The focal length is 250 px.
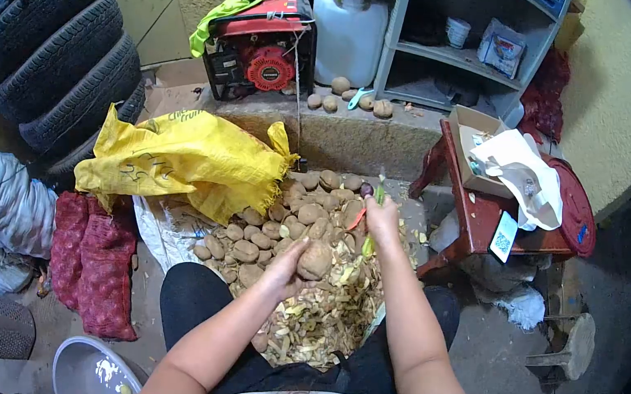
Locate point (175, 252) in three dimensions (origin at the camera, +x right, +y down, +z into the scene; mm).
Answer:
(-485, 192, 770)

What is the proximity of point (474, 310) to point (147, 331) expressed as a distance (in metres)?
1.364

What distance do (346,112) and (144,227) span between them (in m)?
0.794

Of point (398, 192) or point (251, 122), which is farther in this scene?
point (398, 192)

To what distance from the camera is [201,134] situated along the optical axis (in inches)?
25.21

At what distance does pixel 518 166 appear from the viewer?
54.4cm

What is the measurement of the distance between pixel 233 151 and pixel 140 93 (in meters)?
0.752

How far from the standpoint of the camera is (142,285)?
0.798 meters

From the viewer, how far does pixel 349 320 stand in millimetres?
721

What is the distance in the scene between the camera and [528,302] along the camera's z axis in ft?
2.653

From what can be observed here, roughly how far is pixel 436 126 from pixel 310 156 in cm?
51.6

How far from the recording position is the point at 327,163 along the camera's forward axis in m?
1.036

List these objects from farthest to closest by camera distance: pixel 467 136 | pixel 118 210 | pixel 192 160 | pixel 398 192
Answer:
pixel 398 192 → pixel 118 210 → pixel 467 136 → pixel 192 160

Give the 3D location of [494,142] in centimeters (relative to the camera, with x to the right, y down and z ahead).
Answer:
(56.3, -17.4, 63.4)

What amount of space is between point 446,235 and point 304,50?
84.8 cm

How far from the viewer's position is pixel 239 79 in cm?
77.2

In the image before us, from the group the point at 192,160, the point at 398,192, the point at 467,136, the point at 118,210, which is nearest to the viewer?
the point at 192,160

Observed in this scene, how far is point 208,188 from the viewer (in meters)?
0.787

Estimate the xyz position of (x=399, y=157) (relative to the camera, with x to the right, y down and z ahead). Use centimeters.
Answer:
(34.0, -15.9, 97.1)

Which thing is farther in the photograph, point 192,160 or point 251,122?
point 251,122

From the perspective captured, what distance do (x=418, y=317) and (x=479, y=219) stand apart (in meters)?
0.382

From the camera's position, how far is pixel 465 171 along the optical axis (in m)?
0.590
